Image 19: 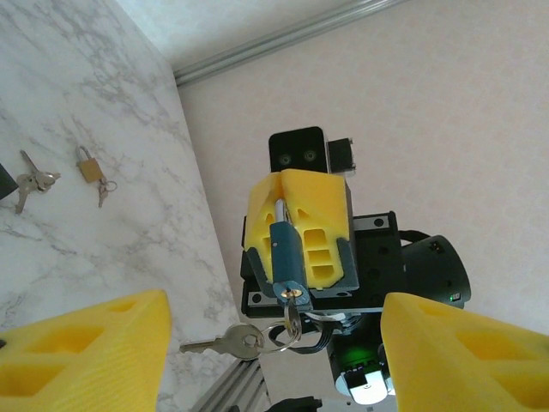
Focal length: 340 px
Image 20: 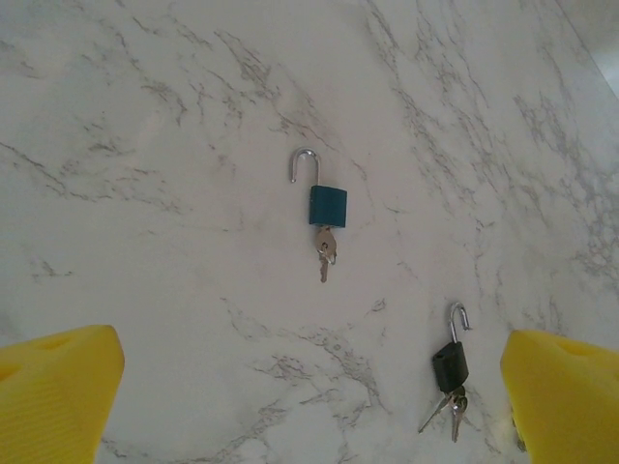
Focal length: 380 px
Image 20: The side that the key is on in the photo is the right.
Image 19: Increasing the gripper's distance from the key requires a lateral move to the right.
